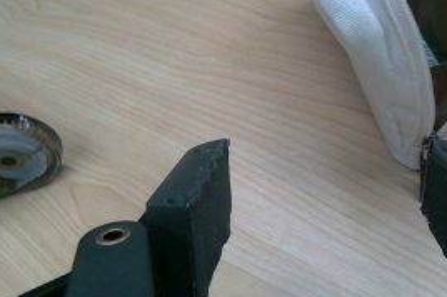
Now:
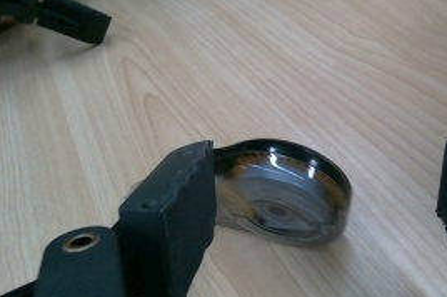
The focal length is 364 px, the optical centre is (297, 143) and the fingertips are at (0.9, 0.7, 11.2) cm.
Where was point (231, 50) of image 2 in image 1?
[90, 92]
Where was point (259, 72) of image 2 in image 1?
[121, 104]
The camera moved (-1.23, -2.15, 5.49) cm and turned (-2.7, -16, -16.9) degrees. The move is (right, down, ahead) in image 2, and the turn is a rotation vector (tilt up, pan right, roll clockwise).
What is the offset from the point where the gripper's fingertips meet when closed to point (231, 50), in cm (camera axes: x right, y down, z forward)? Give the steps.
Match in image 1: (90, 92)
Lens distortion: small
With the camera's turn undone = (90, 92) rotated by (2.7, 16, 16.9) degrees = (229, 42)
Shift in y = 42 − 50 = -8 px, too small to triangulate
Depth ≈ 23.5 cm
Right of the camera = (x − centre x) × depth ÷ focal length = (231 − 297) × 23.5 ÷ 364 = -4.3 cm
Down from the camera = (y − centre y) × depth ÷ focal length = (50 − 143) × 23.5 ÷ 364 = -6.0 cm
Offset = (right, down, depth) − fingertips = (-4.3, -6.0, 23.5) − (0.9, 0.7, 11.2) = (-5.2, -6.7, 12.3) cm
Between the fingers? no
